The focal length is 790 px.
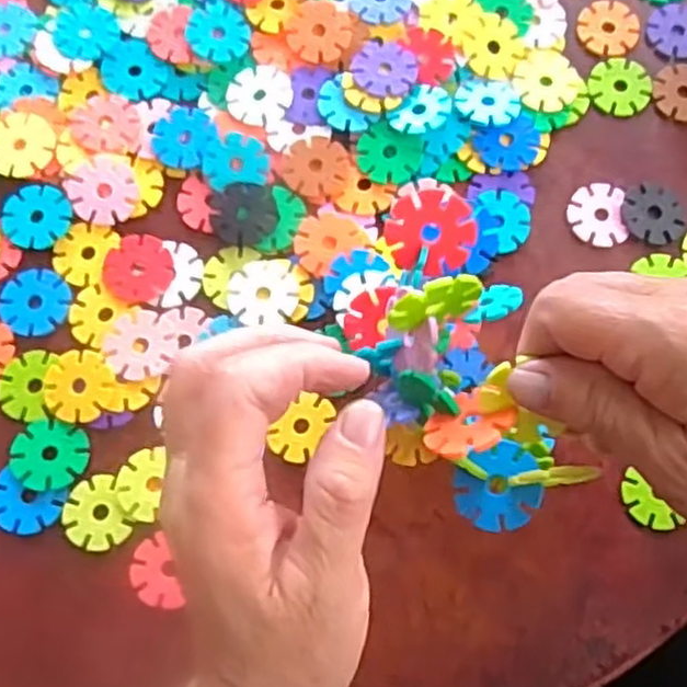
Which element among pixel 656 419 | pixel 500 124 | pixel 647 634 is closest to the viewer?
pixel 656 419

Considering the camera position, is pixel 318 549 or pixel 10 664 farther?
pixel 10 664

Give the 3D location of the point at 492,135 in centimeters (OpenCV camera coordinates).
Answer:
(7.3, -10.0, 37.8)

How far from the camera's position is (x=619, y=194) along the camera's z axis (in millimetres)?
370

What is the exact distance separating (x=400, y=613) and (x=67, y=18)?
0.33 meters

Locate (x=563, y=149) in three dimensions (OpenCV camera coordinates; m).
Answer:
(0.109, -0.096, 0.382)

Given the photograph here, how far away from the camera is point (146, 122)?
0.40 meters

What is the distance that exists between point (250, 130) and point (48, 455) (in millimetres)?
176

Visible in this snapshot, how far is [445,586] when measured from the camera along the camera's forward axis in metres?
0.33

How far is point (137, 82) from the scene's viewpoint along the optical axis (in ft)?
1.32

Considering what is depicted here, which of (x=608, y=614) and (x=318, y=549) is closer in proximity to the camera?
(x=318, y=549)

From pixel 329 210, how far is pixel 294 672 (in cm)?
21.8

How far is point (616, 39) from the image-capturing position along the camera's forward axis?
394 mm

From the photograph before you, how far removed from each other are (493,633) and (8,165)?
1.010 ft

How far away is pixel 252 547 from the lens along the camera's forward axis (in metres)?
0.22

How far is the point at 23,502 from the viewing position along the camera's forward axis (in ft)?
1.15

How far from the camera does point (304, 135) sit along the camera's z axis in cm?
38.9

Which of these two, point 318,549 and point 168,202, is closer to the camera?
point 318,549

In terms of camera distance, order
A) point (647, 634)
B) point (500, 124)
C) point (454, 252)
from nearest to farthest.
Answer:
point (454, 252), point (647, 634), point (500, 124)

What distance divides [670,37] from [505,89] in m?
0.09

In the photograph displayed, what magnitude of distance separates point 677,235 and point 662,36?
110 mm

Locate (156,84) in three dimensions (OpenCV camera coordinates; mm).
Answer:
(-91, -127, 403)

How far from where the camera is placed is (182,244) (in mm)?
382
